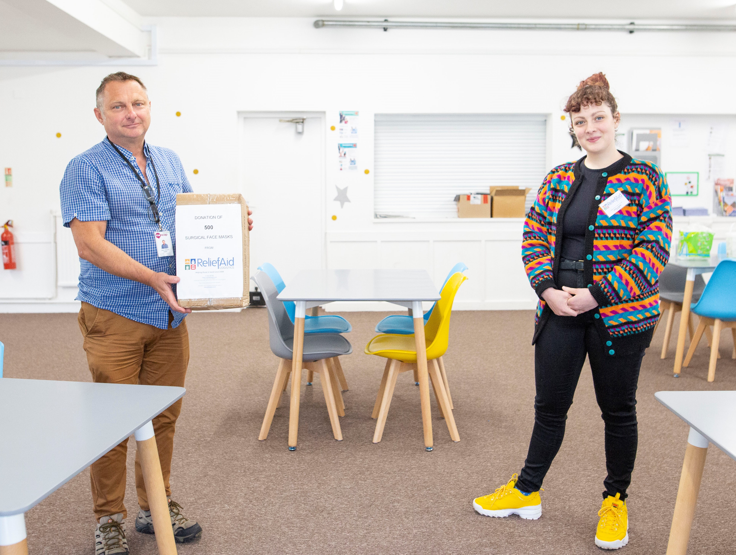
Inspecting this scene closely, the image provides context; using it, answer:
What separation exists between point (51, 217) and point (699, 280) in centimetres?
628

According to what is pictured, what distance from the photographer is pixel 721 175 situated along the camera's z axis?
6.12m

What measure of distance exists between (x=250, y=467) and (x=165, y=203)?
1239mm

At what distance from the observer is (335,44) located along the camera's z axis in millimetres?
5809

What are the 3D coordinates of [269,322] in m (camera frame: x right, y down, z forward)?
(-0.49, 0.23, 2.71)

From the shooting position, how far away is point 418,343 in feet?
8.36

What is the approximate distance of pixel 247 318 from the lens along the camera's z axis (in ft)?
18.5

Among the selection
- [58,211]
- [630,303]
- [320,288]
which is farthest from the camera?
[58,211]

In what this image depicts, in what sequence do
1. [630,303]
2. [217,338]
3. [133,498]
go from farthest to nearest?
[217,338] > [133,498] > [630,303]

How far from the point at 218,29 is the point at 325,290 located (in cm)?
428

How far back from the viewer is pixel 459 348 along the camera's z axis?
443 centimetres

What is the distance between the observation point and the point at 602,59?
5898 mm

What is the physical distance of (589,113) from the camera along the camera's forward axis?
1663 mm

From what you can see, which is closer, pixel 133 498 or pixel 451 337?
pixel 133 498

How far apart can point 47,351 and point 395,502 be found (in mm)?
3501

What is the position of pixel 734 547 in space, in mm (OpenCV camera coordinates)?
(1218, 897, 1793)

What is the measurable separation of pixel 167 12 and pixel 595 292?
5575 millimetres

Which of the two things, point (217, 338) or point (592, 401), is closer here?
point (592, 401)

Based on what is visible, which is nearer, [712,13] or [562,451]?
[562,451]

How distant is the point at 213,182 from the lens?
5961mm

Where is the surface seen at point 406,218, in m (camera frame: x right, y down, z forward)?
(0.43, -0.66, 6.03)

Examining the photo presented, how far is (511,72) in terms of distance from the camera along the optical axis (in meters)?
5.87

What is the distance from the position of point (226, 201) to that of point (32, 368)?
3.14 metres
